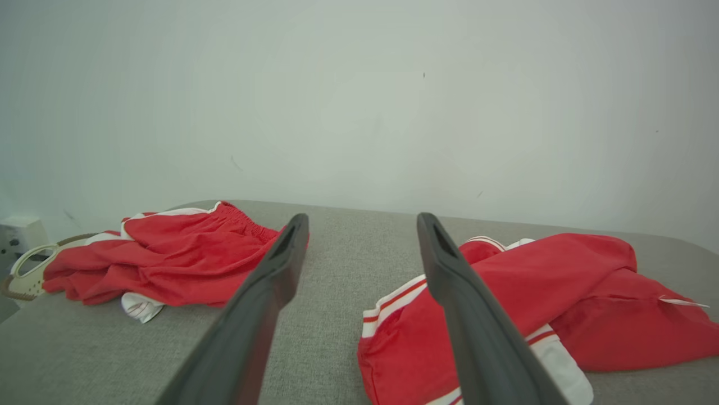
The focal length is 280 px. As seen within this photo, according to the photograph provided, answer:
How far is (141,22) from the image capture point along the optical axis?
515 mm

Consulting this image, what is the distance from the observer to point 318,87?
1.807 feet

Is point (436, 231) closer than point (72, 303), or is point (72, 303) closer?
point (436, 231)

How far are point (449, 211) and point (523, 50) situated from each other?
0.359 metres

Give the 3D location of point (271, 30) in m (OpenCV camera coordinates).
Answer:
(-0.161, -0.316, 0.519)

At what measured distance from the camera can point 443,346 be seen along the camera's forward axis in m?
0.191

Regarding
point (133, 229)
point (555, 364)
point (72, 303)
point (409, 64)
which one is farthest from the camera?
point (409, 64)

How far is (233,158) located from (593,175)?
812 millimetres

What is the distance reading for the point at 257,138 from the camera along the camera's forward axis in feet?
1.922

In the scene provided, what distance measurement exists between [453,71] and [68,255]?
63.2 cm

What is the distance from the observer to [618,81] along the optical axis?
0.537 metres

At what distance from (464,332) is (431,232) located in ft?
0.114

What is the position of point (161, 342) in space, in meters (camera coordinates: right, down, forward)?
(-0.155, 0.118, 0.214)

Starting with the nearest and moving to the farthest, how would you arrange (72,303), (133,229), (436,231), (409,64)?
(436,231)
(72,303)
(133,229)
(409,64)

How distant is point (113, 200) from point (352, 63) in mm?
640

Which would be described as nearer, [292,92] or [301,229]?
[301,229]

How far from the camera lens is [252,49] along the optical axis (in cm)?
53.0

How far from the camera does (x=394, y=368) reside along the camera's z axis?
0.180m

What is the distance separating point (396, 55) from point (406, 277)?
0.430 metres

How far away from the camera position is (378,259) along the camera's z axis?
32.7 cm

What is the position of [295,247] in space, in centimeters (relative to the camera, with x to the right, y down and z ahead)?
(-2.0, 1.7, 9.1)

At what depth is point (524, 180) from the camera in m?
0.613
